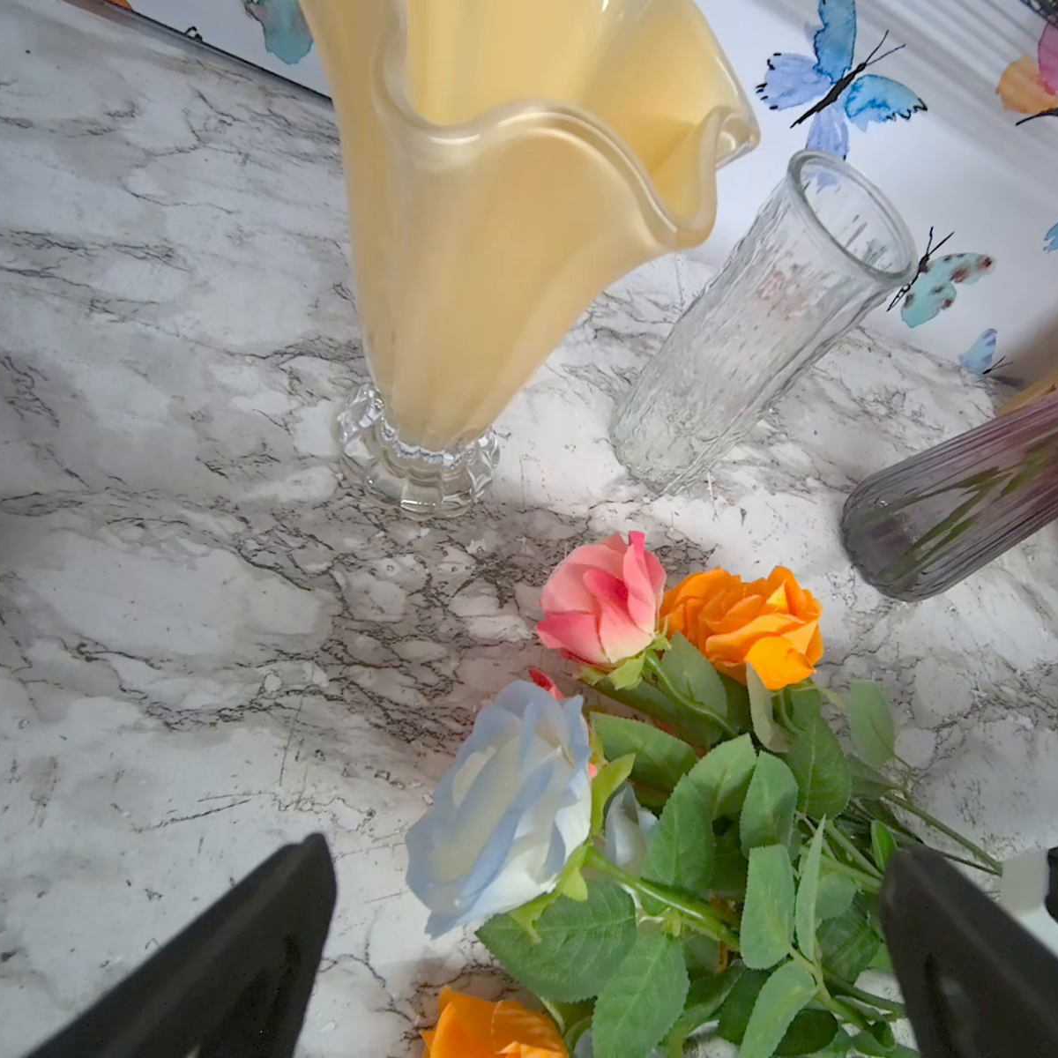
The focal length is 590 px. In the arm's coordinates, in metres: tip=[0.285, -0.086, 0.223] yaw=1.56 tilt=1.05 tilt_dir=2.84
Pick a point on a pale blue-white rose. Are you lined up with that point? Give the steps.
Pale blue-white rose: pixel (500, 831)
Spot straight below the gripper: (451, 886)
Error right in the image ≈ 0.011 m
Error up in the image ≈ 0.013 m
Image right, in the arm's axes = (cos(yaw), sin(yaw)) = (cos(1.56), sin(1.56)) = (0.011, 1.000)
Image up, in the arm's axes = (-sin(yaw), cos(yaw)) = (-1.000, 0.011)
Move = error right × image right + error up × image up = 0.011 × (0.011, 1.000) + 0.013 × (-1.000, 0.011) = (-0.013, 0.011) m
Goal = tip + move = (0.285, -0.086) + (-0.013, 0.011) = (0.272, -0.075) m
Distance to move = √((-0.013)² + 0.011²) = 0.017 m
Lined up (within 0.02 m)? 0.017 < 0.02, so yes
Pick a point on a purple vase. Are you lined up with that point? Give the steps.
Purple vase: pixel (946, 509)
Spot straight below the gripper: (451, 886)
Error right in the image ≈ 0.315 m
Error up in the image ≈ 0.211 m
Image right, in the arm's axes = (cos(yaw), sin(yaw)) = (cos(1.56), sin(1.56)) = (0.011, 1.000)
Image up, in the arm's axes = (-sin(yaw), cos(yaw)) = (-1.000, 0.011)
Move = error right × image right + error up × image up = 0.315 × (0.011, 1.000) + 0.211 × (-1.000, 0.011) = (-0.208, 0.317) m
Goal = tip + move = (0.285, -0.086) + (-0.208, 0.317) = (0.077, 0.231) m
Distance to move = √((-0.208)² + 0.317²) = 0.379 m
Lined up (within 0.02 m)? 0.379 ≥ 0.02, so no
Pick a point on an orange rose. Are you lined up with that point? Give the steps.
Orange rose: pixel (752, 622)
Spot straight below the gripper: (451, 886)
Error right in the image ≈ 0.134 m
Error up in the image ≈ 0.104 m
Image right, in the arm's axes = (cos(yaw), sin(yaw)) = (cos(1.56), sin(1.56)) = (0.011, 1.000)
Image up, in the arm's axes = (-sin(yaw), cos(yaw)) = (-1.000, 0.011)
Move = error right × image right + error up × image up = 0.134 × (0.011, 1.000) + 0.104 × (-1.000, 0.011) = (-0.103, 0.135) m
Goal = tip + move = (0.285, -0.086) + (-0.103, 0.135) = (0.182, 0.049) m
Distance to move = √((-0.103)² + 0.135²) = 0.170 m
Lined up (within 0.02 m)? 0.170 ≥ 0.02, so no
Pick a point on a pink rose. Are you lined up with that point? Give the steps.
Pink rose: pixel (606, 585)
Spot straight below the gripper: (451, 886)
Error right in the image ≈ 0.058 m
Error up in the image ≈ 0.109 m
Image right, in the arm's axes = (cos(yaw), sin(yaw)) = (cos(1.56), sin(1.56)) = (0.011, 1.000)
Image up, in the arm's axes = (-sin(yaw), cos(yaw)) = (-1.000, 0.011)
Move = error right × image right + error up × image up = 0.058 × (0.011, 1.000) + 0.109 × (-1.000, 0.011) = (-0.108, 0.059) m
Goal = tip + move = (0.285, -0.086) + (-0.108, 0.059) = (0.177, -0.027) m
Distance to move = √((-0.108)² + 0.059²) = 0.123 m
Lined up (within 0.02 m)? 0.123 ≥ 0.02, so no
